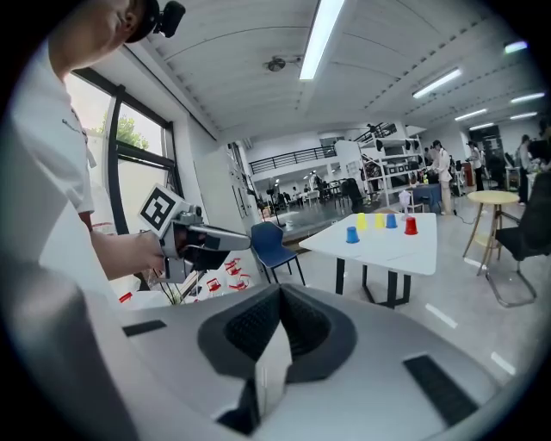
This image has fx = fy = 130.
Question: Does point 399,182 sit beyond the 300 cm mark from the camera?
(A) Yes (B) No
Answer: (A) Yes

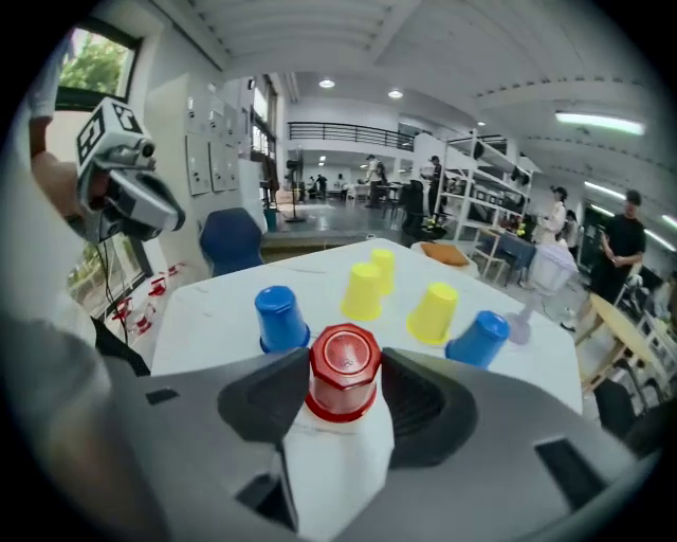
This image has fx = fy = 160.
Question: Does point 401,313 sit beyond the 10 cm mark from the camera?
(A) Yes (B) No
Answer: (A) Yes

